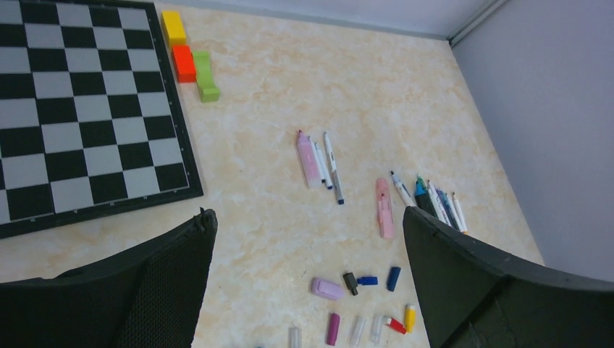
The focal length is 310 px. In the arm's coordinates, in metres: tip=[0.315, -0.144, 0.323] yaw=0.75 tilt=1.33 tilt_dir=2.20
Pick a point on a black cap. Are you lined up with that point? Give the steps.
Black cap: at (348, 277)
Spot straight below the gripper: (213, 279)
Gap right in the picture ≈ 0.197 m
Gap up in the picture ≈ 0.012 m
Picture right, in the arm's axes = (cos(yaw), sin(yaw)) = (cos(0.75), sin(0.75)) = (0.732, 0.682)
Picture up, in the arm's axes = (-sin(yaw), cos(yaw)) = (-0.682, 0.732)
Move = gap right × picture right + gap up × picture up = 0.197 × (0.732, 0.682) + 0.012 × (-0.682, 0.732) = (0.136, 0.143) m
New position = tip + move = (0.315, -0.144) + (0.136, 0.143) = (0.451, -0.001) m
Length of the move = √(0.136² + 0.143²) = 0.197 m
Lined up (within 0.02 m)? 0.197 ≥ 0.02, so no
